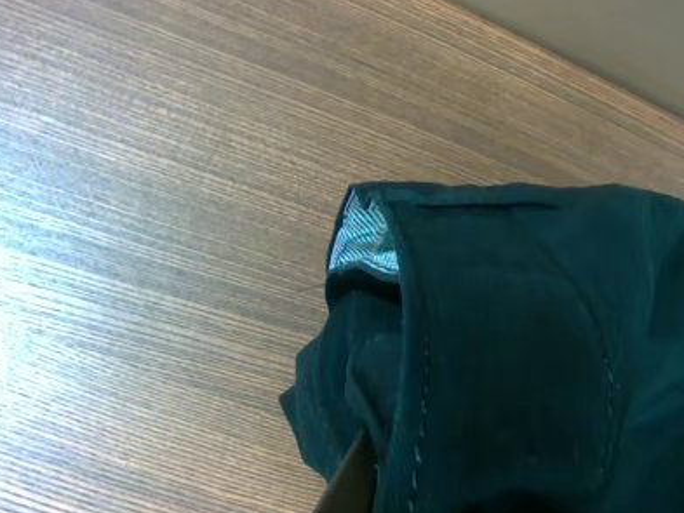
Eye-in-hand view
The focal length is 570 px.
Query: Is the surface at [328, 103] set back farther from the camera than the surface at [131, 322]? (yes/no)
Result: Yes
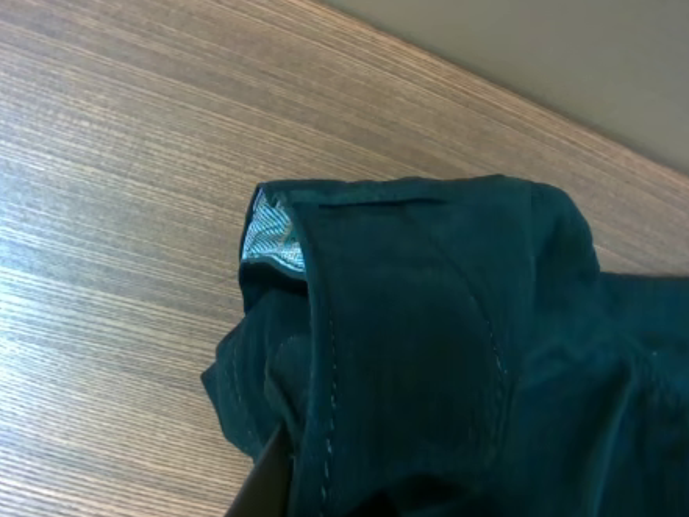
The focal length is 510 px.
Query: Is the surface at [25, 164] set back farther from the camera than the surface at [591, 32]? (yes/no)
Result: No
